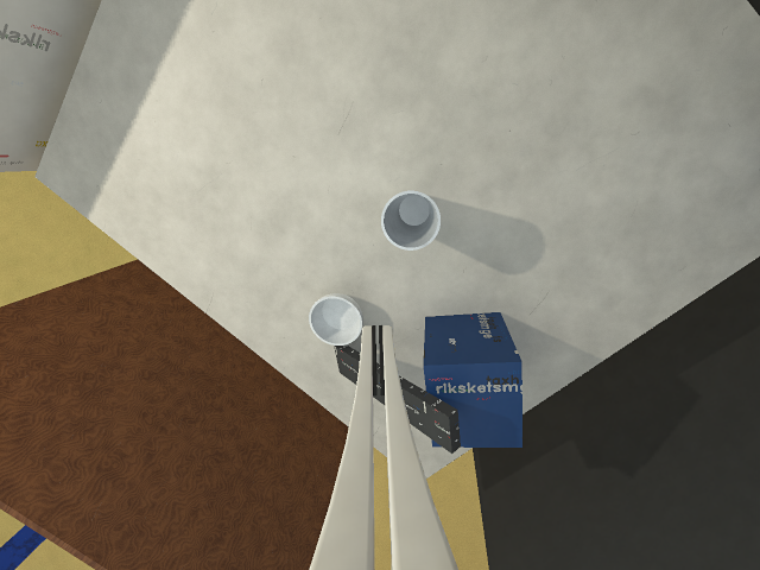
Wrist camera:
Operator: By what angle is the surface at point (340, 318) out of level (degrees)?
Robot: 0
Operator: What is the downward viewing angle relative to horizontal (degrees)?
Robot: 68
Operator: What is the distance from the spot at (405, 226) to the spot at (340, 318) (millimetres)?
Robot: 179
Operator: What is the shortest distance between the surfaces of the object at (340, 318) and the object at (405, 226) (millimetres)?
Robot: 124
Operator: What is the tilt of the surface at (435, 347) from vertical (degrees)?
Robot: 0
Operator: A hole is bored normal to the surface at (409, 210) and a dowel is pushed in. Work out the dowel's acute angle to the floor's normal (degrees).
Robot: 0
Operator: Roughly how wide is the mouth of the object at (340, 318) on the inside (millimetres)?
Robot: 74
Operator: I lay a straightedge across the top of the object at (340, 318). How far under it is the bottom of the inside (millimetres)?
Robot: 29
